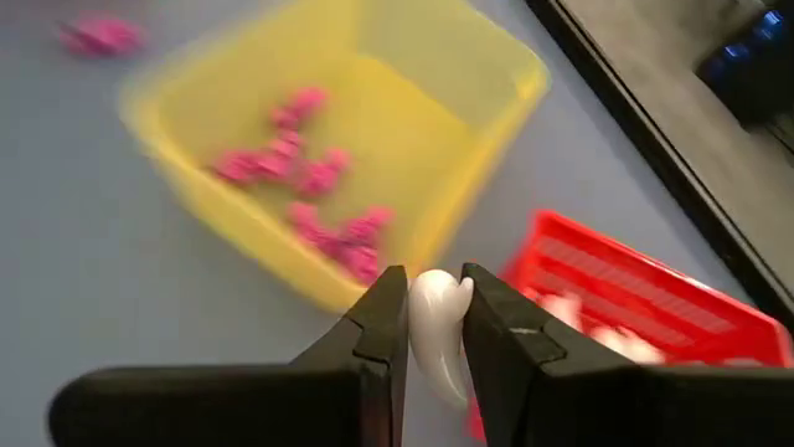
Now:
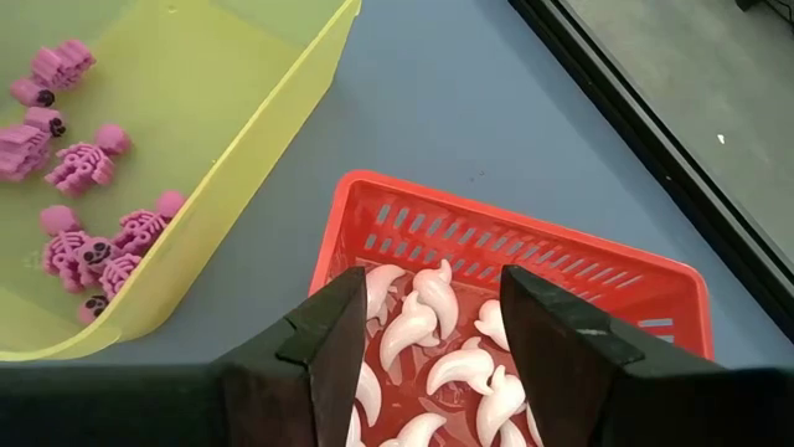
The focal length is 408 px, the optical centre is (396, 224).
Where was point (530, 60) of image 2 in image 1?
[621, 149]
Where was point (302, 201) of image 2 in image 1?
[465, 230]
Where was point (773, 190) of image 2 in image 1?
hidden
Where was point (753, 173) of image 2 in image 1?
hidden
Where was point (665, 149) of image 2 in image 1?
[729, 233]
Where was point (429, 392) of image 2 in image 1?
hidden
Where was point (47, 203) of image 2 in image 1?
[293, 200]
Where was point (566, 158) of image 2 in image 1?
[651, 229]
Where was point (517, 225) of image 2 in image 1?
[652, 267]
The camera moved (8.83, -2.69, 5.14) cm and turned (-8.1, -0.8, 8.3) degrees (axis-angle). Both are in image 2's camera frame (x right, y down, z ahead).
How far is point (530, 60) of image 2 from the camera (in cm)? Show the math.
Match in image 1: (621, 149)
Lens distortion: small
Without the rotation = (621, 149) rotated by (8.1, 0.8, -8.3) degrees = (620, 52)
Shift in x = 620 − 530 = 90 px
Pixels from centre = 620 − 396 = 224 px
Depth = (focal length × move right − pixels from centre × move ahead) ÷ shift = (408 × 8.83 − 224 × 5.14) ÷ 90 = (3602.64 − 1151.36) ÷ 90 = 2451.28 ÷ 90 = 27.2 cm
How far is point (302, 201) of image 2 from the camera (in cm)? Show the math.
Match in image 1: (465, 230)
Lens distortion: small
Without the rotation = (465, 230) rotated by (8.1, 0.8, -8.3) degrees = (467, 162)
Shift in x = 467 − 302 = 165 px
Pixels from centre = 467 − 396 = 71 px
Depth = (focal length × move right − pixels from centre × move ahead) ÷ shift = (408 × 8.83 − 71 × 5.14) ÷ 165 = (3602.64 − 364.94) ÷ 165 = 3237.7 ÷ 165 = 19.6 cm
